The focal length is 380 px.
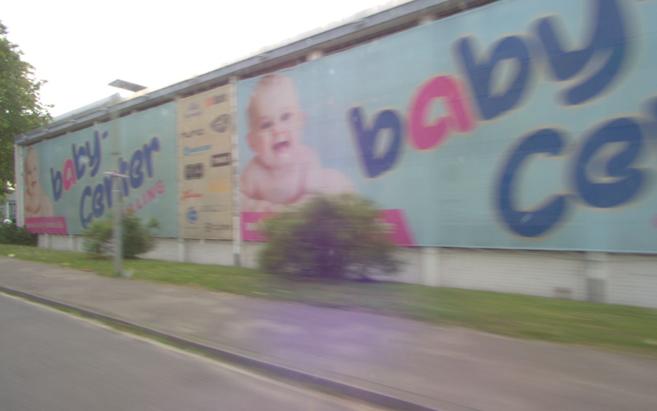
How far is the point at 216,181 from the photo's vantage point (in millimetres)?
15570

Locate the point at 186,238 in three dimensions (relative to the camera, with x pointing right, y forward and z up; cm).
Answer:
(-645, 1701, -143)

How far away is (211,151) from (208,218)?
269 cm

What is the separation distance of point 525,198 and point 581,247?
1550mm

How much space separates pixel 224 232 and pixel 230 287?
8.11m

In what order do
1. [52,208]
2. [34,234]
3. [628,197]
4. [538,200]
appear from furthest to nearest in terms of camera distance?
[34,234] → [52,208] → [538,200] → [628,197]

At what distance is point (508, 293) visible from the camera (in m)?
9.74

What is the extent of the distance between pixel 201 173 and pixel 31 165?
19139 millimetres

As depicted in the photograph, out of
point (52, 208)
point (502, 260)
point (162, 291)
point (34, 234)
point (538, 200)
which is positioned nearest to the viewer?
point (162, 291)

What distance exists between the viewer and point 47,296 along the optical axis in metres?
7.19

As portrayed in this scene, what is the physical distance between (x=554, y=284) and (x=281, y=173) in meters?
8.85

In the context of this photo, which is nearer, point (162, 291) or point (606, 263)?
point (162, 291)

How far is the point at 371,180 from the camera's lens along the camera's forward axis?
38.1 ft

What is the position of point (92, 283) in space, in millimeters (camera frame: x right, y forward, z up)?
(-5387, 8469, -1703)

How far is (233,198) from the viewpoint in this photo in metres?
15.4

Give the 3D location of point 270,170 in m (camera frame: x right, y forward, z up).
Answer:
(-2.14, 13.86, 1.22)

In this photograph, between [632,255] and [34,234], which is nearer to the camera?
[632,255]

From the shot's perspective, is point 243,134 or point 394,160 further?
point 243,134

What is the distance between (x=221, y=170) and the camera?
15.4 m

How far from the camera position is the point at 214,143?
15.7 m

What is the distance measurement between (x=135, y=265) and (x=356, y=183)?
705cm

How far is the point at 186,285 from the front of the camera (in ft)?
26.5

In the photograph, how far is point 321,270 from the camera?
8608 millimetres
